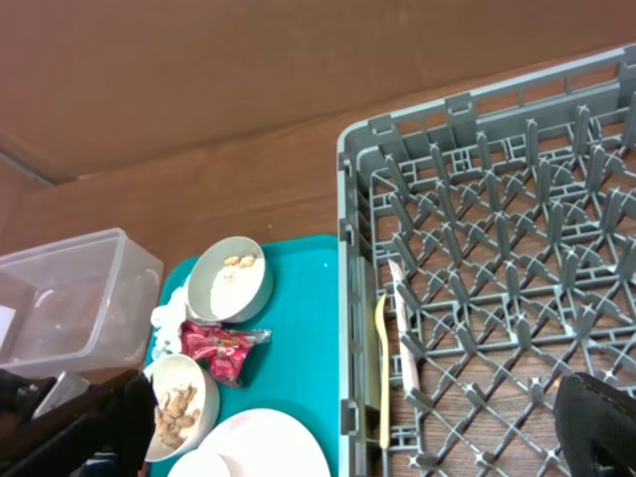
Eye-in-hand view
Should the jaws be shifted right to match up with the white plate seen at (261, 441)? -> No
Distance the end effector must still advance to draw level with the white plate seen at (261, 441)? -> 267 mm or so.
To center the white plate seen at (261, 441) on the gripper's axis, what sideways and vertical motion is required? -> Shift 105 mm left and 336 mm down.
